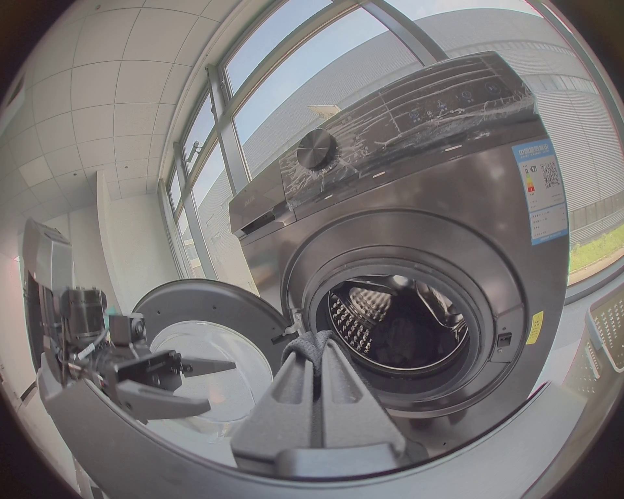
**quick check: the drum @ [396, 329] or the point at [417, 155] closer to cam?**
The point at [417, 155]

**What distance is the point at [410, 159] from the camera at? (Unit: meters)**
0.158 meters

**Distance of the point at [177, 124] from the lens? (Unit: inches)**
66.7 inches

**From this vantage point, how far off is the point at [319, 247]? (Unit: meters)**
0.273 meters

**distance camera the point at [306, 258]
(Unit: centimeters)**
29.6 centimeters

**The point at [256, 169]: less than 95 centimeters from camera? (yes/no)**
No

